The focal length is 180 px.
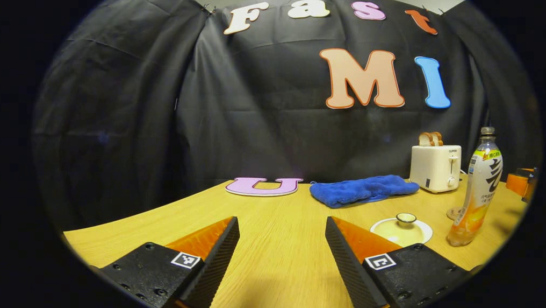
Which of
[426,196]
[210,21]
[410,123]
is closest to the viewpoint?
[426,196]

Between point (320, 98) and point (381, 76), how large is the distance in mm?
339

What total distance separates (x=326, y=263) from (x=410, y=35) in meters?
1.282

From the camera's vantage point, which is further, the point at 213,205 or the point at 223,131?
the point at 223,131

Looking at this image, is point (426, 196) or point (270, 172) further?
point (270, 172)

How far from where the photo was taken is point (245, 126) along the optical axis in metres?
0.868

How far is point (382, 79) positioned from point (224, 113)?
84.0 centimetres

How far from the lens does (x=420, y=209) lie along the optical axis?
31.2cm

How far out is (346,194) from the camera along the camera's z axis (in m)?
0.436

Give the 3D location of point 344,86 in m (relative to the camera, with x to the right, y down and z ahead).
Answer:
(0.324, -0.347, 0.676)

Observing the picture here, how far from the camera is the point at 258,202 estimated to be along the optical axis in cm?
52.4

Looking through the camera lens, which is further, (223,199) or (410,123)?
(410,123)

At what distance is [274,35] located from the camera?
2.529 feet

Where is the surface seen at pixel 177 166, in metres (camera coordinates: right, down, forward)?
(-0.540, 0.084, 0.859)

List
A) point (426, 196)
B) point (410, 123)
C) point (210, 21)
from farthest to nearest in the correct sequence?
point (210, 21)
point (410, 123)
point (426, 196)

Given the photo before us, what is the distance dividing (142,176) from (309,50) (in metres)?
1.093

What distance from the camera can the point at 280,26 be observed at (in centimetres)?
75.3

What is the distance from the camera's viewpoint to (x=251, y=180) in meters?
0.810

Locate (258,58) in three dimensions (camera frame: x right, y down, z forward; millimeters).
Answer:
(-90, -591, 814)

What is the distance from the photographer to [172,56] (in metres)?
0.740

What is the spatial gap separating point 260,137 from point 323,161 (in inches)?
13.31

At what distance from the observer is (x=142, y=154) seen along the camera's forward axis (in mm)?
664

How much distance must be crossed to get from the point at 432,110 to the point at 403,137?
0.892 feet
